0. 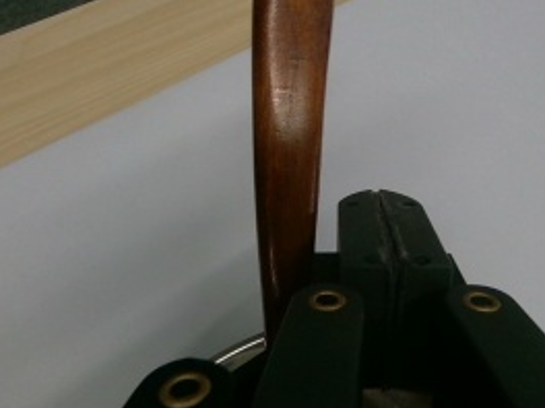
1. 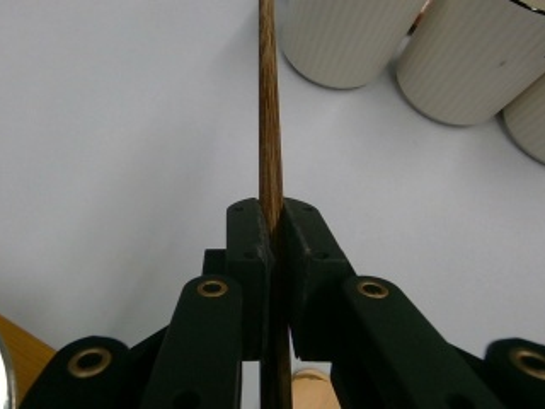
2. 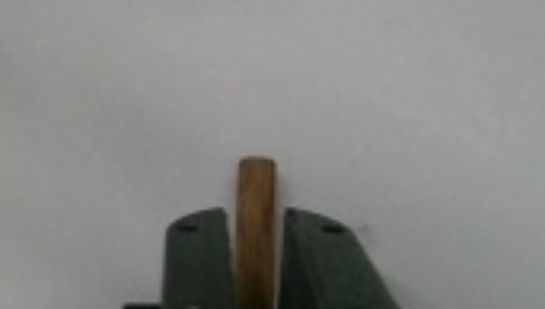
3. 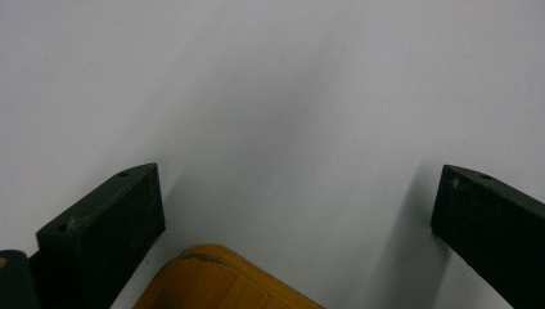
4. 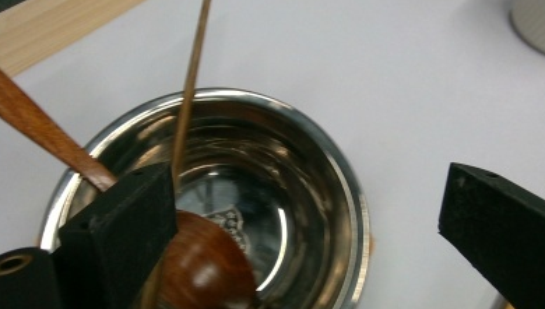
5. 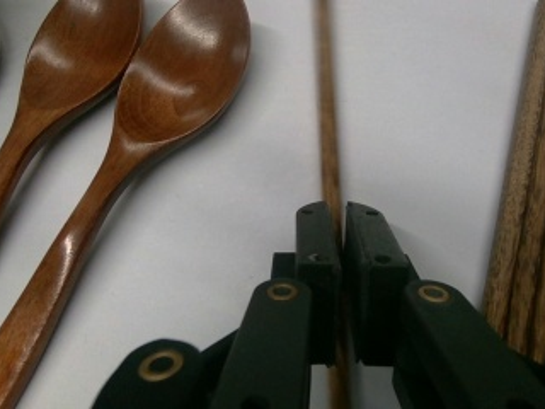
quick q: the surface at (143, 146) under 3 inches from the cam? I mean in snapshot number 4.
nope
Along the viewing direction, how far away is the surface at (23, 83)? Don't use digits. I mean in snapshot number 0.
nine inches
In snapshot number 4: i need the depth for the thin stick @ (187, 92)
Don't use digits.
six inches
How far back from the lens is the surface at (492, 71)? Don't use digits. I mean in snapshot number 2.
six inches
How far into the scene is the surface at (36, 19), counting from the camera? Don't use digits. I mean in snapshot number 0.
forty-seven inches
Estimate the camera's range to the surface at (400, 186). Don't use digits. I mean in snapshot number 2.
five inches
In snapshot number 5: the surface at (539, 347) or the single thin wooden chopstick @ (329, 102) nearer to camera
the surface at (539, 347)
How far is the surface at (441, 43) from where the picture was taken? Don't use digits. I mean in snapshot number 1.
ten inches
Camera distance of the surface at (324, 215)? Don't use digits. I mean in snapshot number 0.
seven inches
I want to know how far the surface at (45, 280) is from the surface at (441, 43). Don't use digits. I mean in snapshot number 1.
eleven inches
